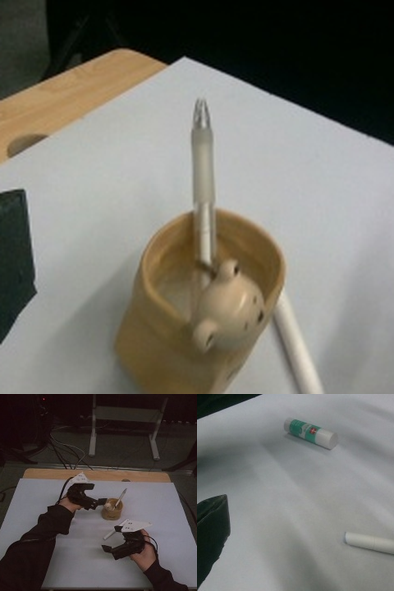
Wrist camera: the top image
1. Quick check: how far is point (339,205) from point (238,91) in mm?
195
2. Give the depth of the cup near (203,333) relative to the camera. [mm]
150
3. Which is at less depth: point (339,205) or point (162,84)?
point (339,205)
